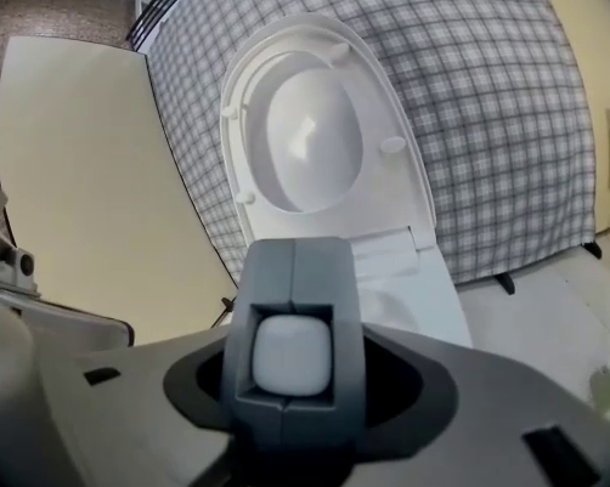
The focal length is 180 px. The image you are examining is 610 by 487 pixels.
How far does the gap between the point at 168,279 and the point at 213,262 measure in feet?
0.949

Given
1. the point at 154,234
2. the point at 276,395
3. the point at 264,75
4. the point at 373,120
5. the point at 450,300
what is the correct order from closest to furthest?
the point at 276,395, the point at 450,300, the point at 373,120, the point at 264,75, the point at 154,234

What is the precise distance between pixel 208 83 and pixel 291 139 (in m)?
0.604

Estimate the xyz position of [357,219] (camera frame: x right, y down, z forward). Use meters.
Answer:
(0.094, -0.043, 0.315)

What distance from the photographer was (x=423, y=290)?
0.706 ft

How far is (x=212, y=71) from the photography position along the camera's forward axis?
51.3 cm

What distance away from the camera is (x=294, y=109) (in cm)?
32.9

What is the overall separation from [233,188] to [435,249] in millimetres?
411

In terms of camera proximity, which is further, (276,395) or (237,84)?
(237,84)

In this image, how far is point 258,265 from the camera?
0.078 m

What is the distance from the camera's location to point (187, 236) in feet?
3.003

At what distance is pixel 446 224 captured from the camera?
1.667 feet

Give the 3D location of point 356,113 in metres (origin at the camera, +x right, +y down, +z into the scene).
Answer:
(0.083, -0.207, 0.247)

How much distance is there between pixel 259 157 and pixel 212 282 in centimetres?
89.0

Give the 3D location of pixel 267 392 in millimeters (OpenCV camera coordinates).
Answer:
(-14, 58, 60)

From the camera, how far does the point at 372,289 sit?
26.7 centimetres

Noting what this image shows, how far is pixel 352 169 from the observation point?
1.077 feet

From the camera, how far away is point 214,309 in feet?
3.226

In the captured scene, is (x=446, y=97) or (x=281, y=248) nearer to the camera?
(x=281, y=248)

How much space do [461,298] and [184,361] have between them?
85.6 cm

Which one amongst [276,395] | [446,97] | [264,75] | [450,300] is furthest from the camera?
[446,97]

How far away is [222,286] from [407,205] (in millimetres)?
1088

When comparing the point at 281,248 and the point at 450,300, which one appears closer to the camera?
the point at 281,248
